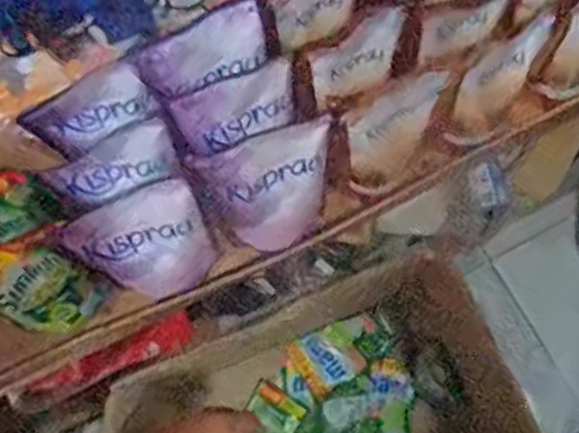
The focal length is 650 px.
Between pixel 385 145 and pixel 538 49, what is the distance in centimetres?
15.9

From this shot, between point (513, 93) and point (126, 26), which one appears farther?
point (126, 26)

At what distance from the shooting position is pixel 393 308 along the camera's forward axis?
0.902m

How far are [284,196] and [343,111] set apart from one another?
10.2 cm

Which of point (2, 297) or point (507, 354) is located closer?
point (2, 297)

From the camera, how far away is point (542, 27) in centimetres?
53.4

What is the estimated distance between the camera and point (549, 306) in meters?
1.412

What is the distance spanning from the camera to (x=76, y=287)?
57.2 cm

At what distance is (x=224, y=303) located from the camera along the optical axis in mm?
1119

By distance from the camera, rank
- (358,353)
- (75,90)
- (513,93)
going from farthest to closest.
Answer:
(358,353) → (513,93) → (75,90)

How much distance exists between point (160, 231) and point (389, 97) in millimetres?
211

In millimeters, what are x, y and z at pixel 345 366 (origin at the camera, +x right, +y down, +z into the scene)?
(78, 205, 886)

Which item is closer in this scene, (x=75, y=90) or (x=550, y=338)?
(x=75, y=90)

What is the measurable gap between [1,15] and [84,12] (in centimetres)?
8.8

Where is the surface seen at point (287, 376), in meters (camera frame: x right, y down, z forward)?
(-0.002, 0.222, 0.901)

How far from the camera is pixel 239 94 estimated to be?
0.512 metres

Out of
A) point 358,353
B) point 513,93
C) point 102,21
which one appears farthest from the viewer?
point 358,353

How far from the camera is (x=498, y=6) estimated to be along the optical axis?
1.845 ft

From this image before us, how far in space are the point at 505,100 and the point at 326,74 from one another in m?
0.181

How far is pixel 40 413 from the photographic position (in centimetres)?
105.8

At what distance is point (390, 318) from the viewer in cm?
89.8

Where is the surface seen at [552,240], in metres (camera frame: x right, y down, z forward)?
(0.584, 0.054, 1.410)

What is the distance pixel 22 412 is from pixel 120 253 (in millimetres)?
650
